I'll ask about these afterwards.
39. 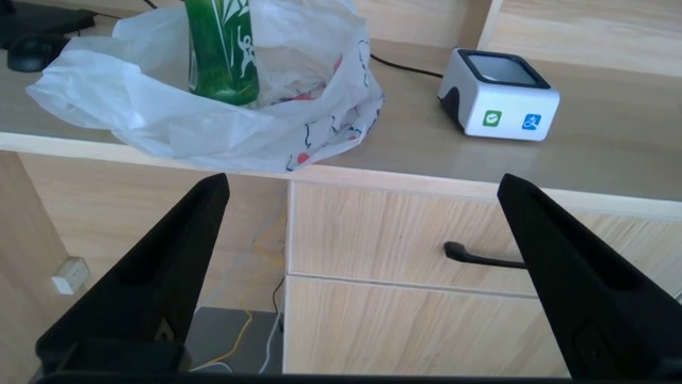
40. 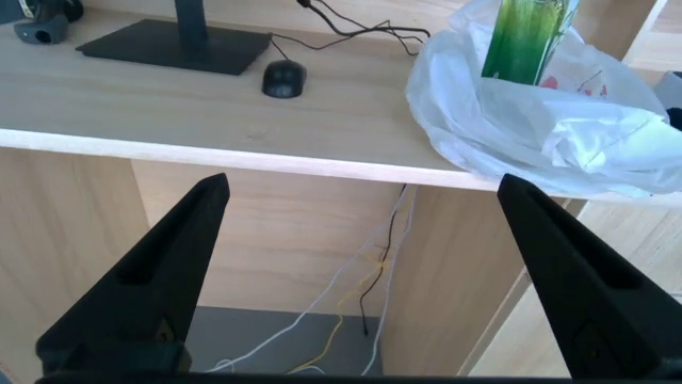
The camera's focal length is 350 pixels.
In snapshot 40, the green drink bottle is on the right.
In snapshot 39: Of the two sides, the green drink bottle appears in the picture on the left.
